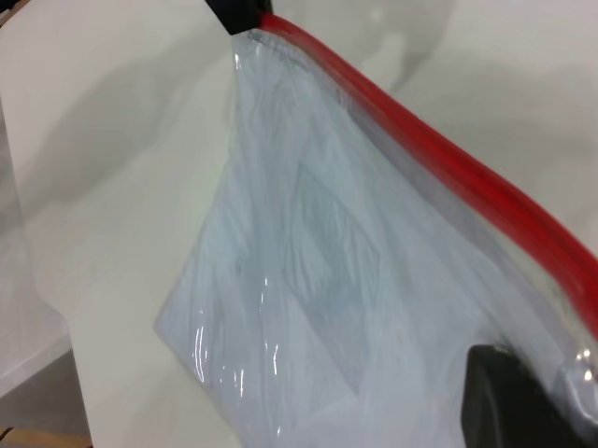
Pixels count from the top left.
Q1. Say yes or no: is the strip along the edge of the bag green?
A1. No, it is red.

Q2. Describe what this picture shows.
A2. A clear plastic bag with a red strip along its top edge is seen close up over a pale surface, with black gripper parts at the edges of the view.

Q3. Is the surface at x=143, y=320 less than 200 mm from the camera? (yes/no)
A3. no

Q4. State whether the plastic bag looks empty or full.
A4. The plastic bag looks empty and fairly flat.

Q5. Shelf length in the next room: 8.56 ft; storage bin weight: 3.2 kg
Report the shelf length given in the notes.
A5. 8.56 ft

